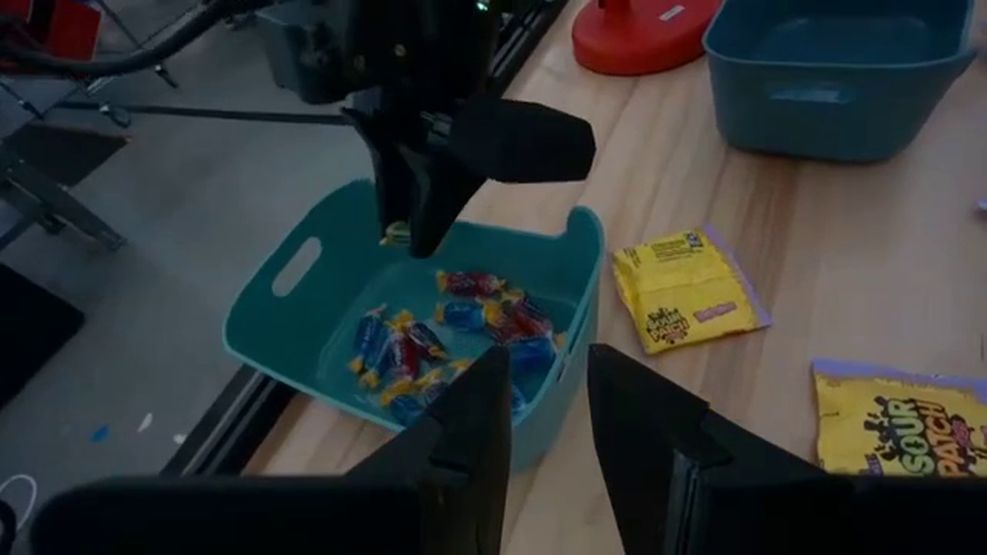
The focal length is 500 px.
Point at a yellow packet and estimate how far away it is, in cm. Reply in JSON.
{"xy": [687, 285], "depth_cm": 29.9}
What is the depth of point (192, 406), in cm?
149.3
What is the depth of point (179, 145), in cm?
265.3
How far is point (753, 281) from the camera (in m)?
0.300
